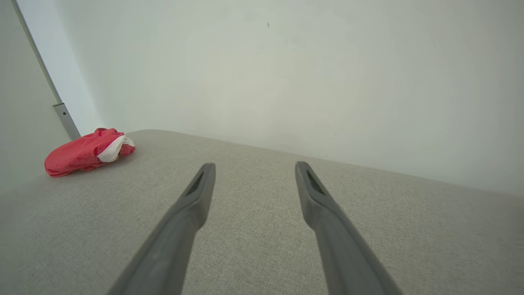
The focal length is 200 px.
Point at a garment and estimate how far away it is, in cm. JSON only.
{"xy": [84, 152], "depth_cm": 34.8}
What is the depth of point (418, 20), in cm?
35.4
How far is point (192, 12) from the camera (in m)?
0.542
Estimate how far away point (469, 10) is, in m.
0.317
